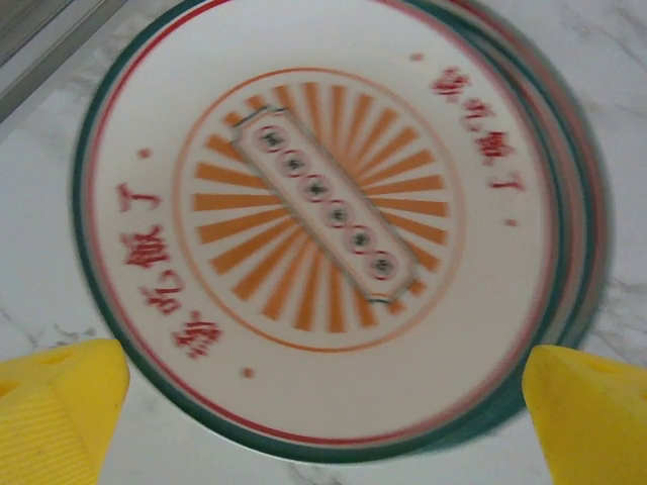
In the gripper frame, the vertical correction needed to align with the flat plate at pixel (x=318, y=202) is 1 centimeter up.
Along where the gripper points, the separation between its tips and the flat plate is 7 centimeters.
